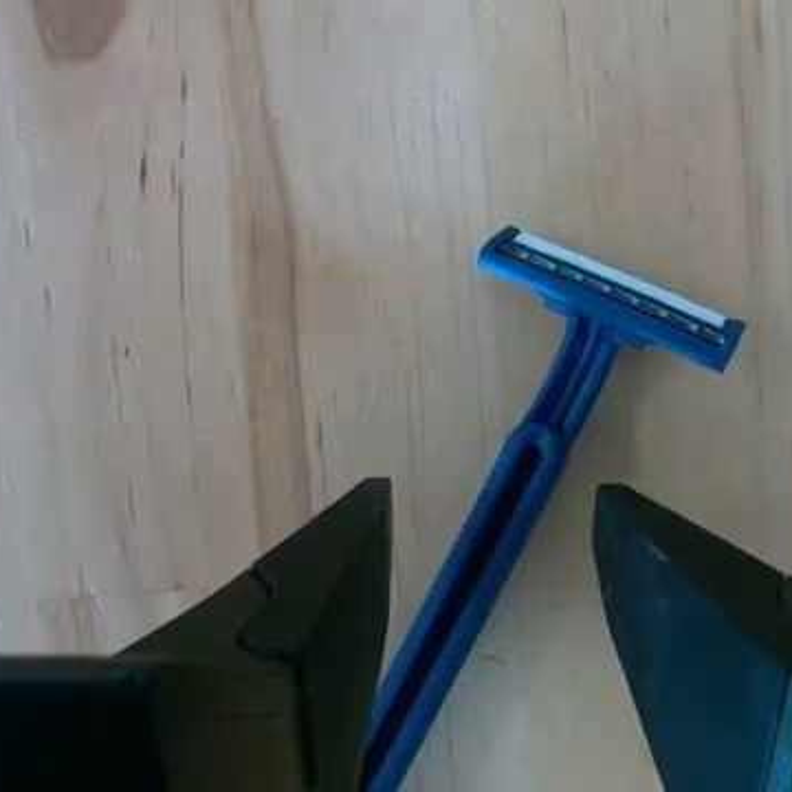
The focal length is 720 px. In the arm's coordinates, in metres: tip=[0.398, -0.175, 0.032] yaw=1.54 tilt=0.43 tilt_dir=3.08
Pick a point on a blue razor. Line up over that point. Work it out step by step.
Blue razor: at (568, 441)
Where the gripper would land: (491, 522)
Offset right in the image ≈ 0.013 m
Offset up in the image ≈ 0.012 m
Image right, in the arm's axes = (cos(yaw), sin(yaw)) = (cos(1.54), sin(1.54)) = (0.031, 1.000)
Image up, in the arm's axes = (-sin(yaw), cos(yaw)) = (-1.000, 0.031)
Move = offset right × image right + offset up × image up = 0.013 × (0.031, 1.000) + 0.012 × (-1.000, 0.031) = (-0.012, 0.013) m
New position = tip + move = (0.398, -0.175) + (-0.012, 0.013) = (0.386, -0.162) m
Length of the move = √((-0.012)² + 0.013²) = 0.018 m
Lined up before the move (within 0.02 m)? 0.018 < 0.02, so yes
